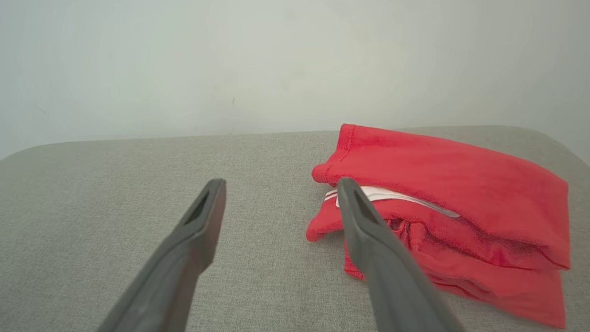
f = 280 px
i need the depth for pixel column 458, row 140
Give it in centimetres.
That's 41.6cm.
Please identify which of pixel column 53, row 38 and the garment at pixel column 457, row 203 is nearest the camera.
The garment at pixel column 457, row 203 is closer.
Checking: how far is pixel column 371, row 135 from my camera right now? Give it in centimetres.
I'd say 31.4cm.
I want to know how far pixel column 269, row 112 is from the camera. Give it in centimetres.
Around 64.5cm.
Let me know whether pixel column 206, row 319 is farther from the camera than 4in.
yes
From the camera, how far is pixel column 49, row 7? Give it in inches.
Maybe 22.3in.
